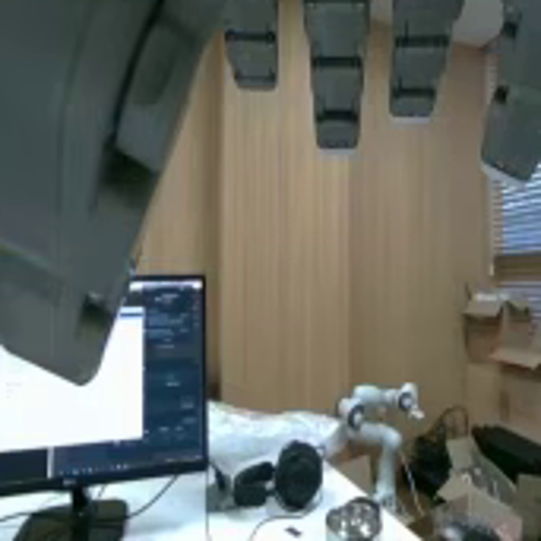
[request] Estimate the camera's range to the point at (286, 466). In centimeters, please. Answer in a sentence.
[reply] Measured from the camera, the point at (286, 466) is 100.1 centimeters away.
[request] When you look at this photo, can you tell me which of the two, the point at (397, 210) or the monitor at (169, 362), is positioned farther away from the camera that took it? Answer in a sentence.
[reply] Between the point at (397, 210) and the monitor at (169, 362), the greater distance from the camera belongs to the point at (397, 210).
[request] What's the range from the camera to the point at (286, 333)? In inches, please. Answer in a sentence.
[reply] The point at (286, 333) sits 103.3 inches from the camera.
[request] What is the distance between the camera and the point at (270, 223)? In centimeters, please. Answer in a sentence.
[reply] The point at (270, 223) has a depth from the camera of 263.3 centimeters.
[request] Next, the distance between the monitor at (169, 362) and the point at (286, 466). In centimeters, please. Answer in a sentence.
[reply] A straight line from the monitor at (169, 362) to the point at (286, 466) would be 32.0 centimeters long.
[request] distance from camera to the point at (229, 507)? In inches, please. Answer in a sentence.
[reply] The depth of the point at (229, 507) is 39.4 inches.
